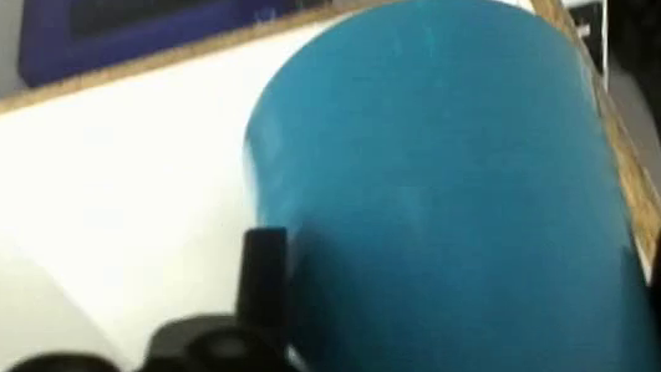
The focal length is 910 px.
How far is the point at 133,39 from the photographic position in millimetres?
567

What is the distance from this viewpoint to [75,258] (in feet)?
1.71

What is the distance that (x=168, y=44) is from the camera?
21.84 inches

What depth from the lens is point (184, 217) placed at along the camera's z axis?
509mm

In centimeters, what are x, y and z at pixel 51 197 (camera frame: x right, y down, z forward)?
(-15.0, 0.6, 49.1)

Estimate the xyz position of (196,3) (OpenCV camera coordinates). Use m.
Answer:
(-0.083, -0.112, 0.574)

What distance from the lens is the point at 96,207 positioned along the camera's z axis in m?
0.50

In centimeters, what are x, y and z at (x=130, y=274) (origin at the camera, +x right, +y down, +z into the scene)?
(-11.8, 5.2, 53.3)

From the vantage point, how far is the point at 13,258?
49.5cm

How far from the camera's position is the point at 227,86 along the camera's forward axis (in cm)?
45.4

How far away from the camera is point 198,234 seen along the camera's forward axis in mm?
518

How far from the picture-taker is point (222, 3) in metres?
0.57
